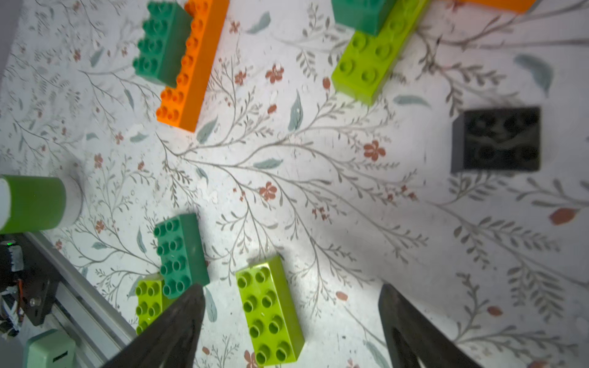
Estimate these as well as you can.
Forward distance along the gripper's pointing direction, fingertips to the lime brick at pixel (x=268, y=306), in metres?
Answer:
approximately 0.029 m
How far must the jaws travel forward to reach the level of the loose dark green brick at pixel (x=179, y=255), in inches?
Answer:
approximately 2.8 in
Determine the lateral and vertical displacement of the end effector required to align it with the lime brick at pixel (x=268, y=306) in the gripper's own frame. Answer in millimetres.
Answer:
17 mm left / 50 mm down
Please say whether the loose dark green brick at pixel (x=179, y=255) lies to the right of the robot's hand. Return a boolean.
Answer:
false
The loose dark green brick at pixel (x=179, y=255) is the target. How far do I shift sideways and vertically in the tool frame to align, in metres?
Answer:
0.101 m left / 0.049 m down
